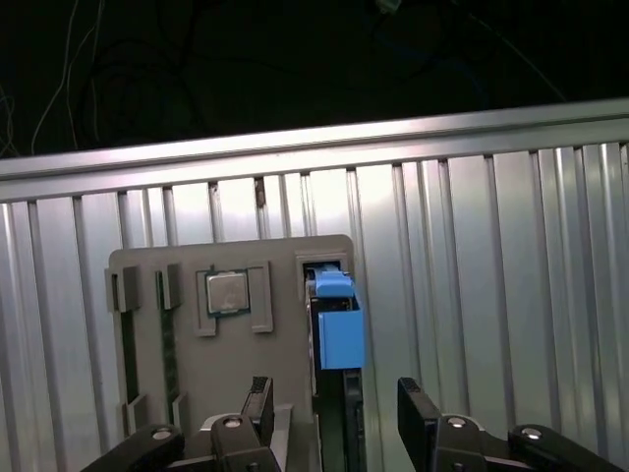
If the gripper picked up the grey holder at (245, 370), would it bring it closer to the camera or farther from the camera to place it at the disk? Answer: Closer.
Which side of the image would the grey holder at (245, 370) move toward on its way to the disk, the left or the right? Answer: Right.
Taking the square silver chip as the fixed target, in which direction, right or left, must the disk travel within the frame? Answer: Left.
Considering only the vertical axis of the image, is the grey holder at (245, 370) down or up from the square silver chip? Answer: Down.
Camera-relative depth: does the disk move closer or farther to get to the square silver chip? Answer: Farther.
